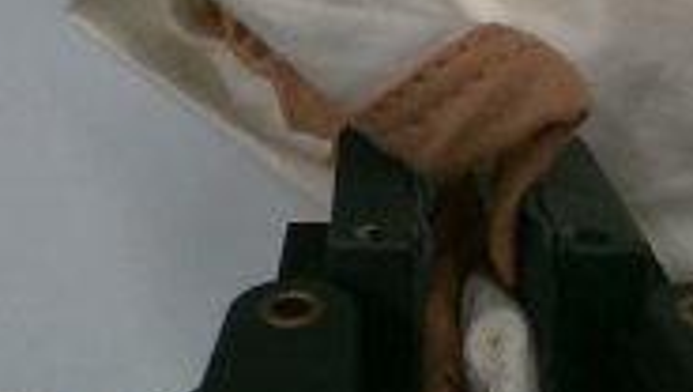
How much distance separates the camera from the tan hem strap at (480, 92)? 3.4 inches
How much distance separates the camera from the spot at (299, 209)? 4.8 inches
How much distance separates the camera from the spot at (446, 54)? 3.4 inches
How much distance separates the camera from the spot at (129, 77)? 6.0 inches
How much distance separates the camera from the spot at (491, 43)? 3.4 inches
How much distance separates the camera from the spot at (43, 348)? 5.3 inches
